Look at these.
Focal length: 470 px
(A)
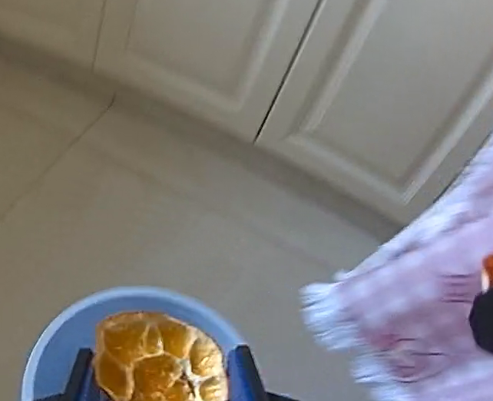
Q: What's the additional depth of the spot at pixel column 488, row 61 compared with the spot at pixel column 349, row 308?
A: approx. 16.4in
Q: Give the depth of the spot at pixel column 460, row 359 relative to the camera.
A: approx. 11.6in
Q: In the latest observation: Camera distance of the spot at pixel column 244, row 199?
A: approx. 40.8in
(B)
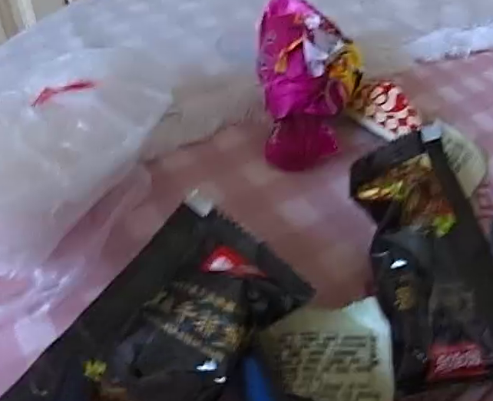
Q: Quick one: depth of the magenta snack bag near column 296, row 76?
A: approx. 7.1in
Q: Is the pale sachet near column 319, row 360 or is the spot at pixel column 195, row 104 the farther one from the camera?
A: the spot at pixel column 195, row 104
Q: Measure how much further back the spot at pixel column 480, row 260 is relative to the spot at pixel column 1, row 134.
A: approx. 0.8in
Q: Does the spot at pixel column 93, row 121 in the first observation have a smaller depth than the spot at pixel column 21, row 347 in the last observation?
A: no
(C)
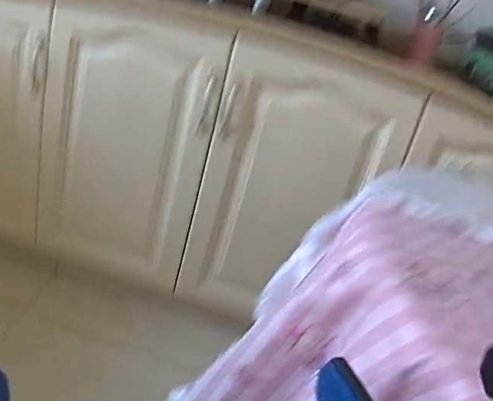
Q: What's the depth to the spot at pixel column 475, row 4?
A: approx. 50.6in
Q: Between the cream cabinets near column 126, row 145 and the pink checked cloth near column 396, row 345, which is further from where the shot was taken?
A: the cream cabinets
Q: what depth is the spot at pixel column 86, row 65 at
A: approx. 38.4in
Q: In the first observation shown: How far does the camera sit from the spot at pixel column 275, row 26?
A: approx. 33.4in
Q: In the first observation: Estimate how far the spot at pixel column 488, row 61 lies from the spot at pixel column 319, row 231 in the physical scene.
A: approx. 20.6in
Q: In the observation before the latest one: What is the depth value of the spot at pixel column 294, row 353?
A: approx. 4.8in
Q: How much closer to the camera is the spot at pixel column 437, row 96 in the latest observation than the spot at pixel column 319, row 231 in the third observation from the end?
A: 6.2in
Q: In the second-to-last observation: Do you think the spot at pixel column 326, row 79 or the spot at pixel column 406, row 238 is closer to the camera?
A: the spot at pixel column 406, row 238
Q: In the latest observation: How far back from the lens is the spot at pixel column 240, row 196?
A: approx. 41.7in
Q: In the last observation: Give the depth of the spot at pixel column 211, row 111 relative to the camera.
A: approx. 38.9in
